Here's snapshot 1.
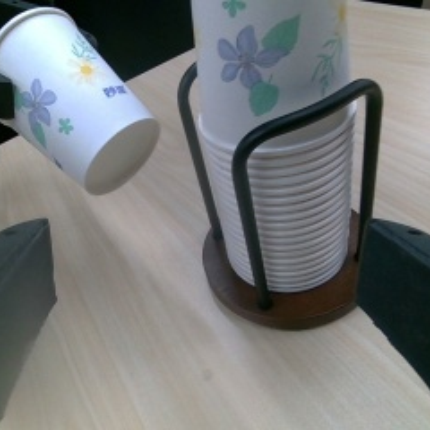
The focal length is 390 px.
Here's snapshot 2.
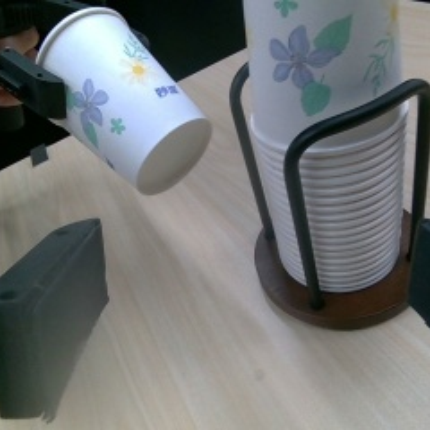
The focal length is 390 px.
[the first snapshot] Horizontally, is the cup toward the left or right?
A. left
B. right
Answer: A.
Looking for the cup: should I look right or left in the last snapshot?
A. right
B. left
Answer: B.
